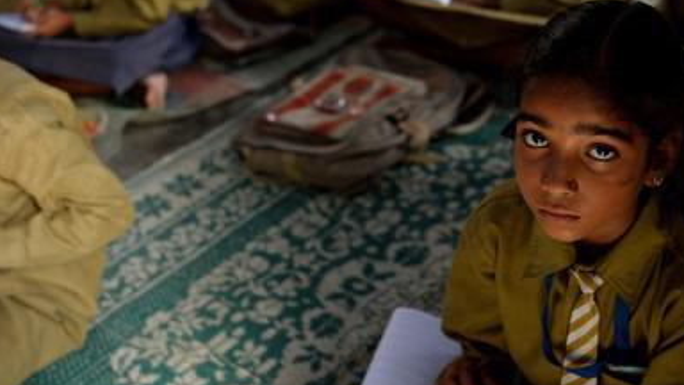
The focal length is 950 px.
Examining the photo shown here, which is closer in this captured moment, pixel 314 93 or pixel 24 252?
pixel 24 252

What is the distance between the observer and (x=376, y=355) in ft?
6.56

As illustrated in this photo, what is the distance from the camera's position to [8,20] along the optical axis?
320 centimetres

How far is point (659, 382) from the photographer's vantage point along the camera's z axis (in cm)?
146

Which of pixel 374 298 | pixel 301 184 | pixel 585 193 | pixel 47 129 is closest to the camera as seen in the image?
pixel 585 193

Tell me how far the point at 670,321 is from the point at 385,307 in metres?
1.01

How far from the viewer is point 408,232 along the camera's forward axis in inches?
104

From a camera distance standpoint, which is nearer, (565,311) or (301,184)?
(565,311)

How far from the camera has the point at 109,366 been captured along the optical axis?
2.20m

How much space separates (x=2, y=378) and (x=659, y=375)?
4.28 ft

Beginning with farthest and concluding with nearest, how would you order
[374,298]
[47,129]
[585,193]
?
[374,298], [47,129], [585,193]

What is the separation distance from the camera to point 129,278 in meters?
2.46

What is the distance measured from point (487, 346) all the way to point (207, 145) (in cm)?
147

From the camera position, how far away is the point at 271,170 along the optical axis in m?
2.83

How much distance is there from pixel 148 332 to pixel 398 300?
624 millimetres

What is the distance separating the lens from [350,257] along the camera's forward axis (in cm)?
255

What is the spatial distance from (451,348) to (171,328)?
71 cm

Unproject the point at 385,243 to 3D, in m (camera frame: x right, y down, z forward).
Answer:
(0.12, 0.14, 2.60)

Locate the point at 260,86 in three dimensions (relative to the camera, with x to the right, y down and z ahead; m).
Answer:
(-0.29, -0.38, 3.38)

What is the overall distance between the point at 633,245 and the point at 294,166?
4.78 ft

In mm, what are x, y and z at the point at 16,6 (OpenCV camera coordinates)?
(-1189, -681, 3470)

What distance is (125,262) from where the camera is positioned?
2.51 metres

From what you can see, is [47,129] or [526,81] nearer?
[526,81]
